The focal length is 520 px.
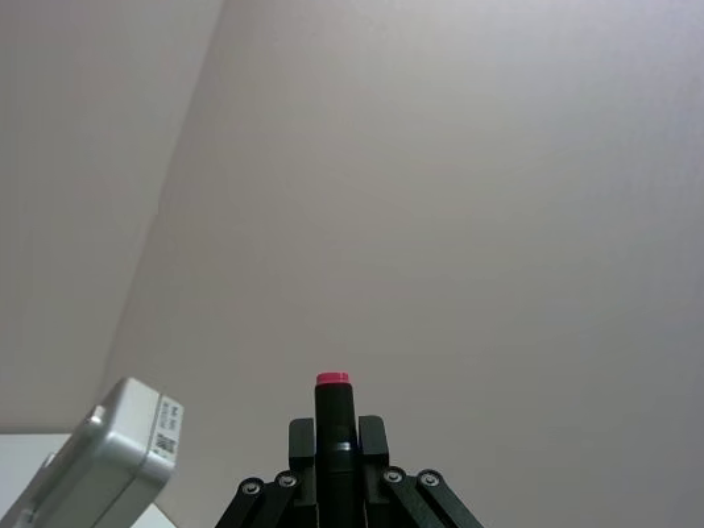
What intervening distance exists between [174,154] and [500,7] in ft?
1.742

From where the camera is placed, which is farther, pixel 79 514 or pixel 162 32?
pixel 162 32

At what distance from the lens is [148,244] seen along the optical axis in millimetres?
819

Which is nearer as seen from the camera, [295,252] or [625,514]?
[625,514]

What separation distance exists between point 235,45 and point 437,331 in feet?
1.806

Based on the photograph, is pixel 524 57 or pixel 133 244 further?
pixel 133 244

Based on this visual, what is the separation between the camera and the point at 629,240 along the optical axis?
0.389 metres

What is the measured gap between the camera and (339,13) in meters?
0.646

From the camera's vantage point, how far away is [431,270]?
490 millimetres

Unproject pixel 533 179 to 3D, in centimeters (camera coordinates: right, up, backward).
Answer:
(15.2, 7.1, -44.6)

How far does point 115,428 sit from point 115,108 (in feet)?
2.264

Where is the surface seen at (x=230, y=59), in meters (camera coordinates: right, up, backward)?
(-0.182, 0.305, -0.772)

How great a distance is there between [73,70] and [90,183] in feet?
0.496

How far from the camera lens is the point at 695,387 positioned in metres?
0.344

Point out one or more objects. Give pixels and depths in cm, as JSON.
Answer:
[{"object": "pen", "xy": [331, 423], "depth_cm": 14.8}]

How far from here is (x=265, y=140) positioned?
68.4 cm

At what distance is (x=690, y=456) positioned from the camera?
1.108 ft

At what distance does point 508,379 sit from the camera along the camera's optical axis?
423mm
